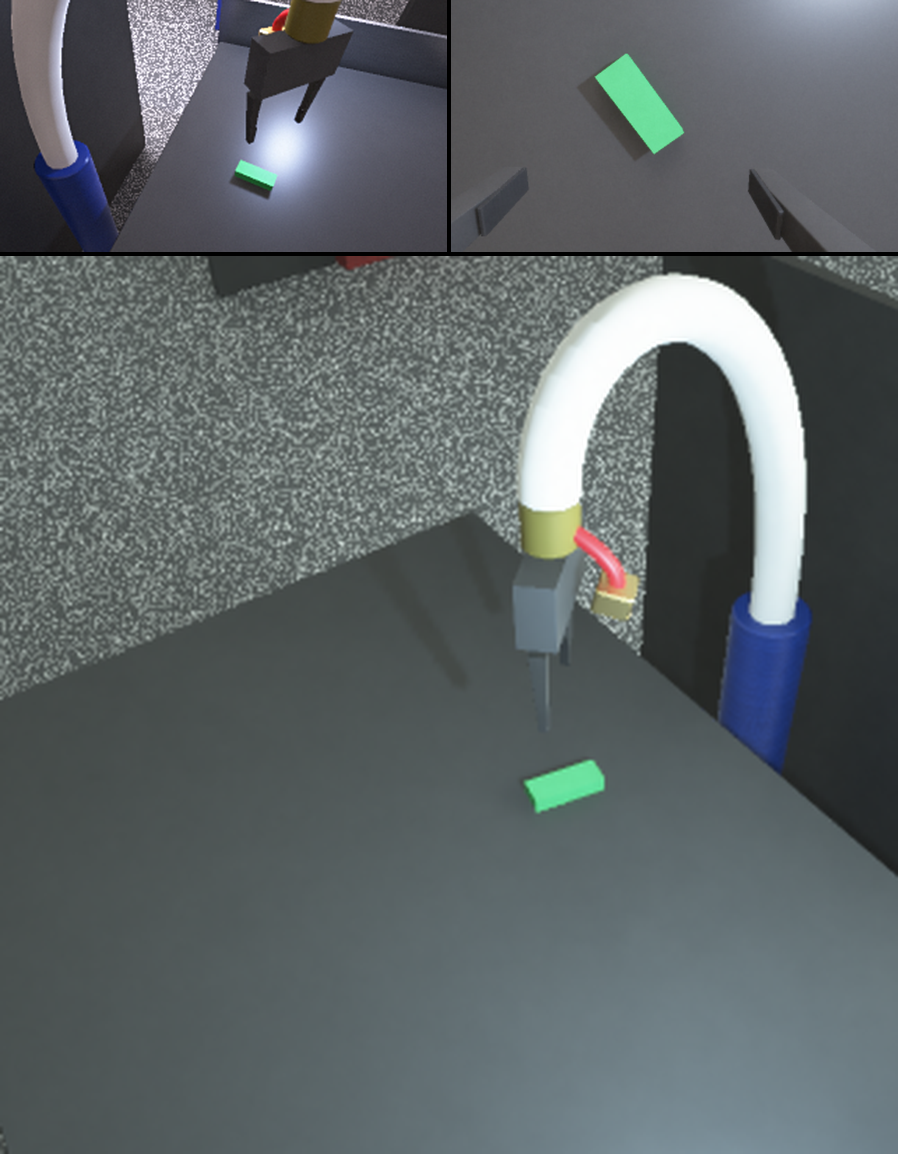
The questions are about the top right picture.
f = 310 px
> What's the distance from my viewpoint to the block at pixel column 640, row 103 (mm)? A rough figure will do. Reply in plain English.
235 millimetres, roughly.
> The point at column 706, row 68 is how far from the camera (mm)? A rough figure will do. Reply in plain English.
Roughly 248 millimetres from the viewpoint.
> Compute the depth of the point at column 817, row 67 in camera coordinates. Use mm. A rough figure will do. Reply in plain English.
Somewhere near 255 millimetres.
